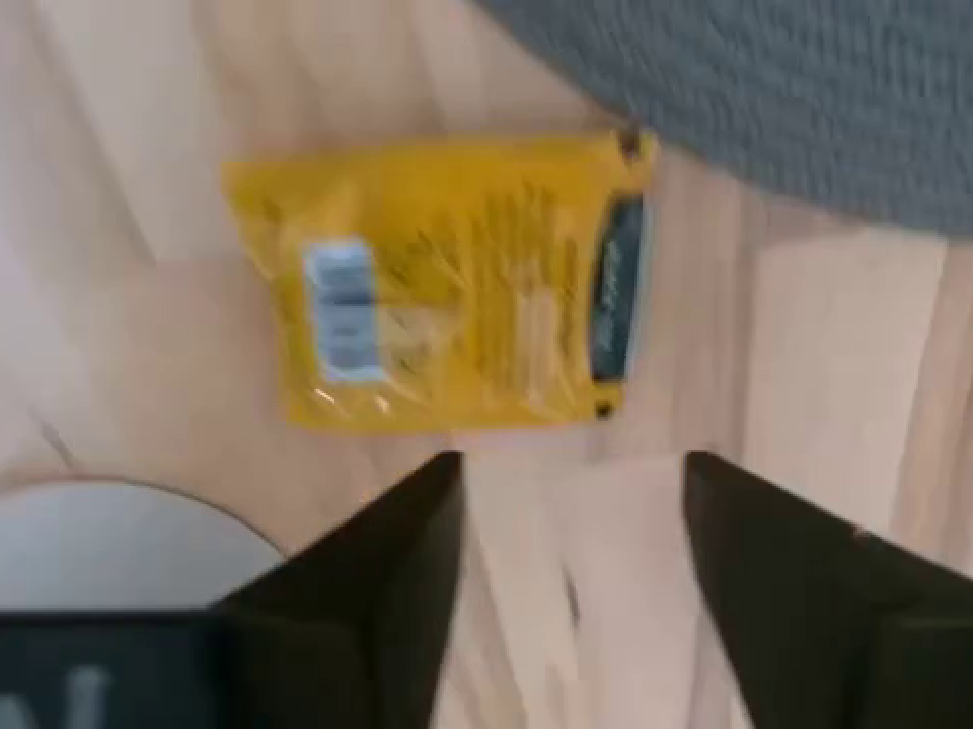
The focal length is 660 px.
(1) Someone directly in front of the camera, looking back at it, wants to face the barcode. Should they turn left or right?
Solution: right
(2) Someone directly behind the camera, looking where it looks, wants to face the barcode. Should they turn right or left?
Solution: left
